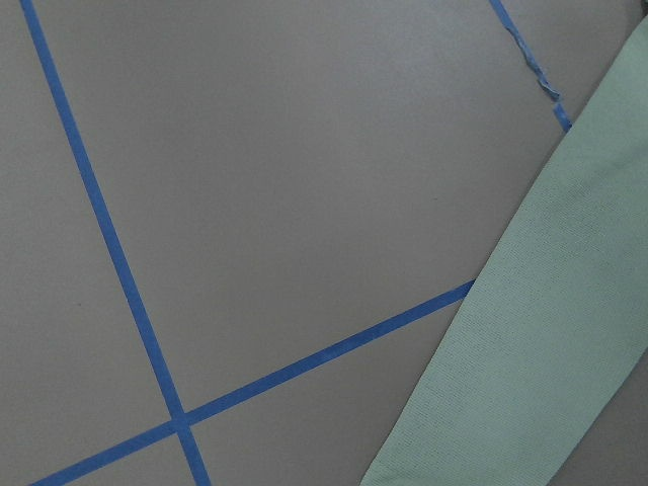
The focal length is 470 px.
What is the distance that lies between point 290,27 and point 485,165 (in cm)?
21.3

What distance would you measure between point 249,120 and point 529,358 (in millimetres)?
301

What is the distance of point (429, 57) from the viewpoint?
0.43m

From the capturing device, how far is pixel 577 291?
1.279 ft

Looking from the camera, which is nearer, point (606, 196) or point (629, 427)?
point (629, 427)

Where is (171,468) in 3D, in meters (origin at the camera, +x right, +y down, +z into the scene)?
(-0.111, 0.161, 0.340)

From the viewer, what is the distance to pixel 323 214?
0.39 meters

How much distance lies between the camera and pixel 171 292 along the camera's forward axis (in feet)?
1.20

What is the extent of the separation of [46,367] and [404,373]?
269 millimetres

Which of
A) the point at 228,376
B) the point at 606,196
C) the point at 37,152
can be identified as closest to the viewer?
the point at 228,376

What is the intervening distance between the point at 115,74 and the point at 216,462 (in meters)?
0.33

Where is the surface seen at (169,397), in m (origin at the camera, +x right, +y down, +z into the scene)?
(-0.115, 0.113, 0.350)

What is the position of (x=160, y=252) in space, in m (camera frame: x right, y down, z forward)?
(-0.130, 0.005, 0.372)

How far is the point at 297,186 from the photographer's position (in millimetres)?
392

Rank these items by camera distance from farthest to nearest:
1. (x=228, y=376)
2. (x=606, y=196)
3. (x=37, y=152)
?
(x=606, y=196) → (x=37, y=152) → (x=228, y=376)

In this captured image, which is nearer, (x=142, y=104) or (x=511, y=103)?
(x=142, y=104)

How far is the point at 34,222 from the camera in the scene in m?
0.37

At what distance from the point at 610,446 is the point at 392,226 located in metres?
0.24

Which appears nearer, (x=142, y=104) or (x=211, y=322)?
(x=211, y=322)

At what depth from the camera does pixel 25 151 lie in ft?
1.25

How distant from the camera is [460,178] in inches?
15.93

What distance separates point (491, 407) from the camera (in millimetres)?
365

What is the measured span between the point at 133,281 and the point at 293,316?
127mm
